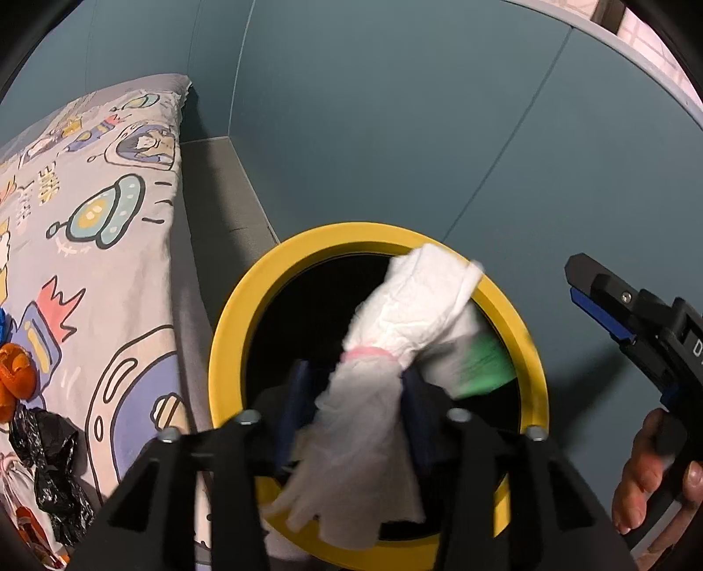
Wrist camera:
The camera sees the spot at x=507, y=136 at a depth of 0.24 meters.
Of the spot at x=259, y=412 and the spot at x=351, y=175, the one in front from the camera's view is the spot at x=259, y=412.
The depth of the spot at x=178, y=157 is 0.39 meters.
